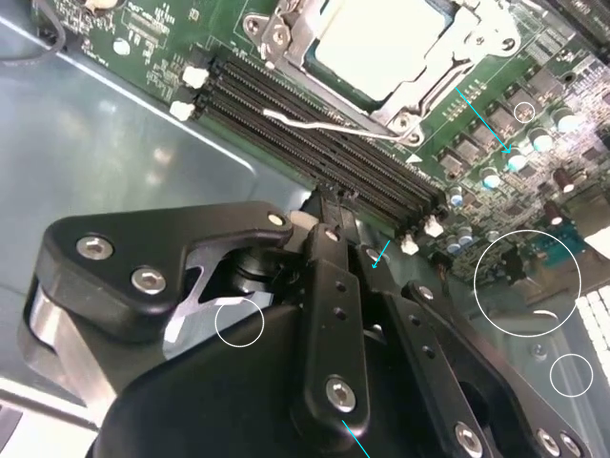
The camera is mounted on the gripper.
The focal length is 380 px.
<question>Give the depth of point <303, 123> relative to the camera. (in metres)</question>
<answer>0.196</answer>
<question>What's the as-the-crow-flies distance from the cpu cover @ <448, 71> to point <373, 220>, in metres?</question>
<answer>0.098</answer>
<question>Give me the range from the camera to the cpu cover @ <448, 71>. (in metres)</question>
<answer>0.163</answer>
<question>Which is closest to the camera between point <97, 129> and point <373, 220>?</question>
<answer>point <97, 129></answer>
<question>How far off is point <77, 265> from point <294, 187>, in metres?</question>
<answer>0.164</answer>
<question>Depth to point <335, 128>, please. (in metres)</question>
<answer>0.192</answer>
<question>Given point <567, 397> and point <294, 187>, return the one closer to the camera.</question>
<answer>point <567, 397></answer>
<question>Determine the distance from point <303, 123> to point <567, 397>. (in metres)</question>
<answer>0.180</answer>
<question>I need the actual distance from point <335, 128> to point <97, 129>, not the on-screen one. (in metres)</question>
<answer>0.113</answer>
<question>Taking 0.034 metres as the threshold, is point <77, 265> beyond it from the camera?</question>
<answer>Yes.</answer>
